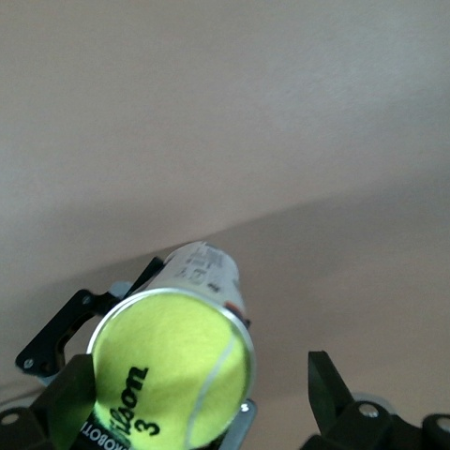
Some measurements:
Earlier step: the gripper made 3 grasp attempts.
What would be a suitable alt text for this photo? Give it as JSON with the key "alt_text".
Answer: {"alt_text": "A yellow-green Wilson tennis ball seen in the end of a can, between black gripper fingers, against a plain beige surface."}
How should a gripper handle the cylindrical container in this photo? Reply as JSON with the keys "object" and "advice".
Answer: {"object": "tennis ball can", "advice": "Grip it around its side with gentle, even pressure so the wall isn't dented, and keep the end showing the ball from tipping down in case it is open."}
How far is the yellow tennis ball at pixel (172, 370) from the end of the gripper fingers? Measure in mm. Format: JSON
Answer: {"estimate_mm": 22}
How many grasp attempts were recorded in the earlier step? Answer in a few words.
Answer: 3 attempts
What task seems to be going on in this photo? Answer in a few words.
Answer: Gripping or picking up a container
